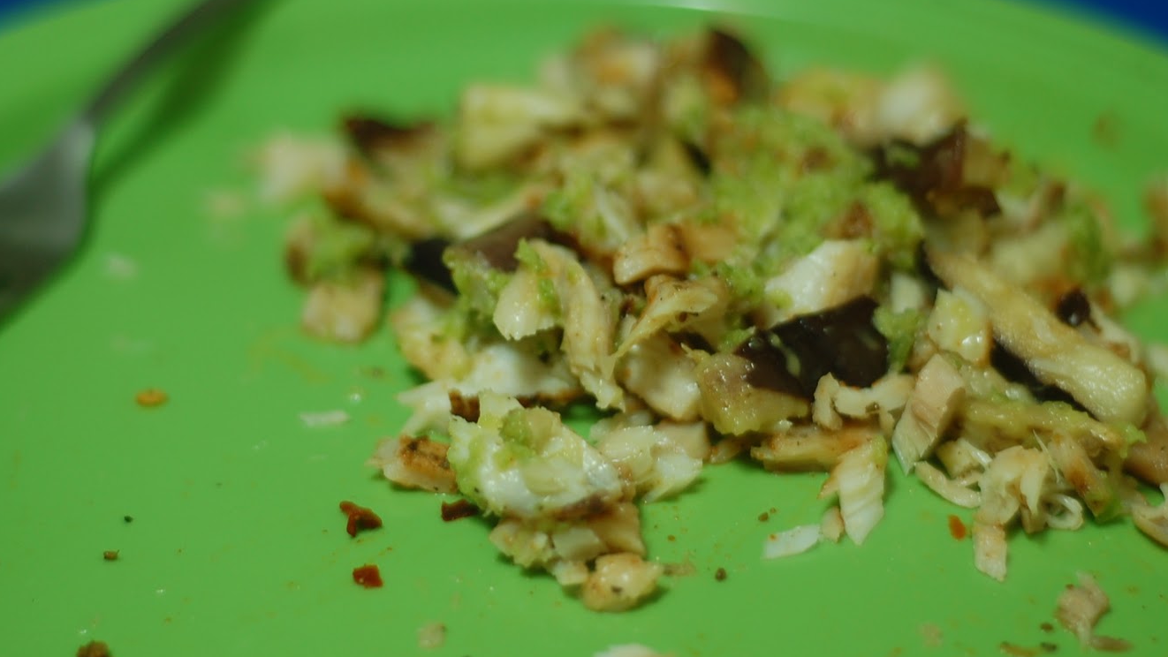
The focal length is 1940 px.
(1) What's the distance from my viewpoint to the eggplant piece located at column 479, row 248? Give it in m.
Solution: ~0.278 m.
